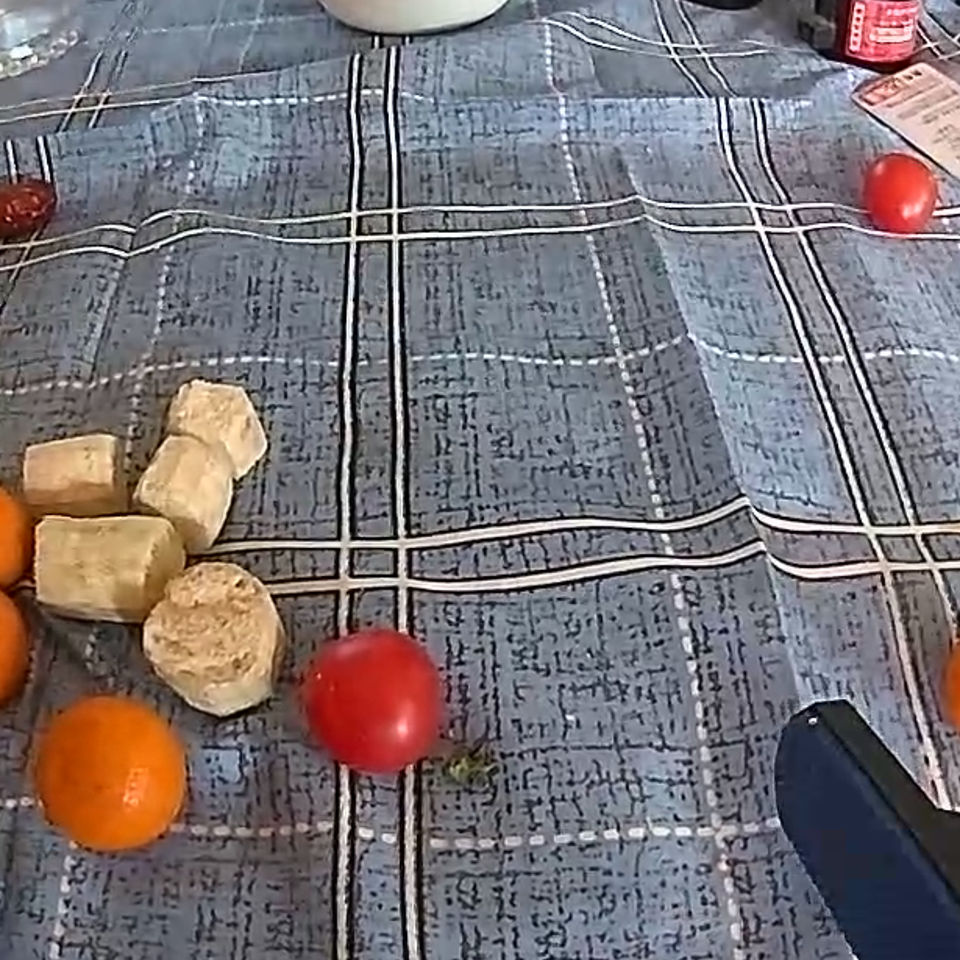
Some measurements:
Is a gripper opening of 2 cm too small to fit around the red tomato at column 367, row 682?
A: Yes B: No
A: Yes

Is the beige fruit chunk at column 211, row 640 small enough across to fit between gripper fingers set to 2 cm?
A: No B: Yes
A: No

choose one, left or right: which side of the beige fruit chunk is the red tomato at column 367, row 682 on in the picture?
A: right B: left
A: right

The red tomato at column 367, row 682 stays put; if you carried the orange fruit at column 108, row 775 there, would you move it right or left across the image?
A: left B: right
B: right

